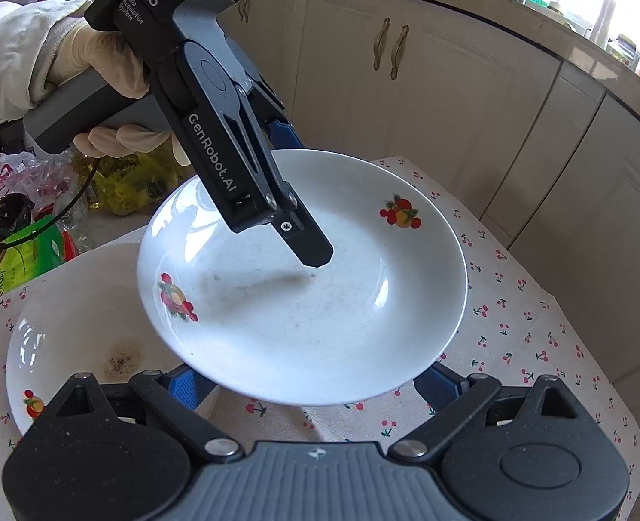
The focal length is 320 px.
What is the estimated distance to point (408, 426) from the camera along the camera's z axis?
0.657 ft

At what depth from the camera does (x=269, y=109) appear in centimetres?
20.5

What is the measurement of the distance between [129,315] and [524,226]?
626 mm

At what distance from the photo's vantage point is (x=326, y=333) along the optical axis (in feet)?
0.491

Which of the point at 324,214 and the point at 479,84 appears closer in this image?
the point at 324,214

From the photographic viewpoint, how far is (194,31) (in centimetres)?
11.2

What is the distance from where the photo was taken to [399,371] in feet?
0.381

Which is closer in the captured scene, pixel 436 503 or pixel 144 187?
pixel 436 503

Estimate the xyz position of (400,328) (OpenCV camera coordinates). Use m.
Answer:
(0.039, 0.032, 0.147)

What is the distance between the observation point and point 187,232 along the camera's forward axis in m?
0.153

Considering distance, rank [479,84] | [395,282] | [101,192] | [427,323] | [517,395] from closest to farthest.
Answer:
[517,395] < [427,323] < [395,282] < [479,84] < [101,192]

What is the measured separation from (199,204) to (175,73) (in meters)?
0.077

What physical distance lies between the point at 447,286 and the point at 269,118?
0.536ft

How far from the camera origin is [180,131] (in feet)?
0.345

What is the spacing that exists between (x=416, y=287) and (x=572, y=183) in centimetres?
46.7

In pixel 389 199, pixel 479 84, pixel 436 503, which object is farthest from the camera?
pixel 479 84

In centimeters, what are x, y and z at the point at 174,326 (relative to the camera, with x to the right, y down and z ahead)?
(-5.7, 2.5, 11.4)

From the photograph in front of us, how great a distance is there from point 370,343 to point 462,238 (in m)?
0.242

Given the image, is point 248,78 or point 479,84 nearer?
point 248,78

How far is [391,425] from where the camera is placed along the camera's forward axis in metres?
0.199

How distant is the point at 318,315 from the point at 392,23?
28.01 inches

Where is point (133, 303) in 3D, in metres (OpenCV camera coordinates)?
(-0.146, 0.032, 0.220)

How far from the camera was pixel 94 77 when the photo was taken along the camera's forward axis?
0.392 ft
